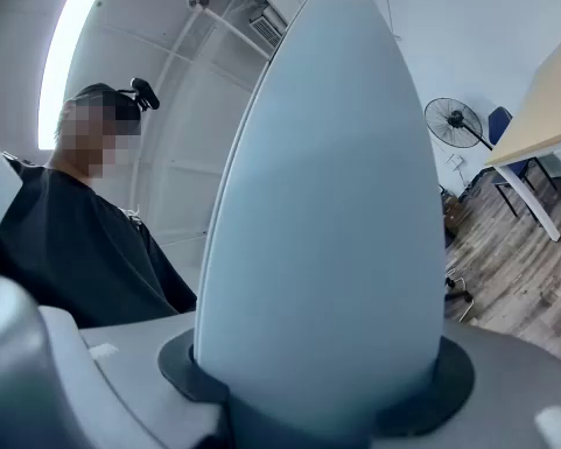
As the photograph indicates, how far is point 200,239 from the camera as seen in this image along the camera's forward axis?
4.47 metres

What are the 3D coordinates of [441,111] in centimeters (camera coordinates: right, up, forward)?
(220.7, 162.8, 157.5)

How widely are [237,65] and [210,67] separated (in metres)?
0.42

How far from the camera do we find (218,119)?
2.79 metres

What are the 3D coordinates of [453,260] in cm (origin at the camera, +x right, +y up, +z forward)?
(222.7, -50.9, 162.5)

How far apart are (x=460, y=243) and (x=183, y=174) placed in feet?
15.49

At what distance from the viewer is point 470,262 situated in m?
1.27

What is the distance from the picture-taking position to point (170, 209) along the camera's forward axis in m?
3.40

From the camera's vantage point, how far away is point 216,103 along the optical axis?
2.55 meters

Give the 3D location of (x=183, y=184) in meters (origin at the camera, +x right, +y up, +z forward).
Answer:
(-1.893, 0.746, 3.263)

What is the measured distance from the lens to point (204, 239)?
4579 millimetres

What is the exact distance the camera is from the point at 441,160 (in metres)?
2.69

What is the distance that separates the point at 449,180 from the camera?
8.663ft

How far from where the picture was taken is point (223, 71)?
215.7 centimetres

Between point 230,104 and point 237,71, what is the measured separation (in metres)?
0.56
